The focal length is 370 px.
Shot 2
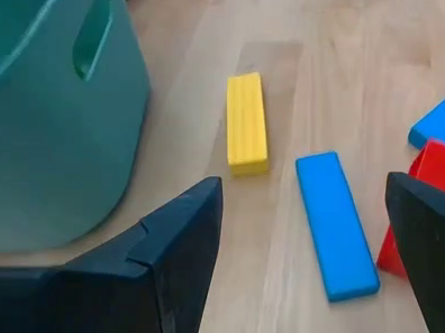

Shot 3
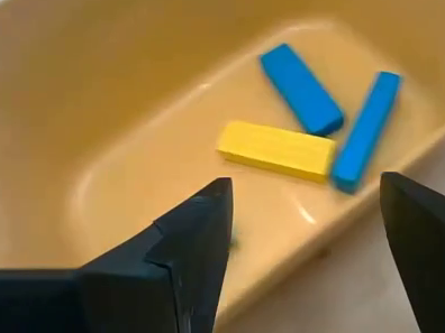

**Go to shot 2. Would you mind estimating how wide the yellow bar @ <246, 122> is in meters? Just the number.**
0.025

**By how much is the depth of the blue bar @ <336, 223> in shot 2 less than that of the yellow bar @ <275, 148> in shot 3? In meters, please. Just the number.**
0.047

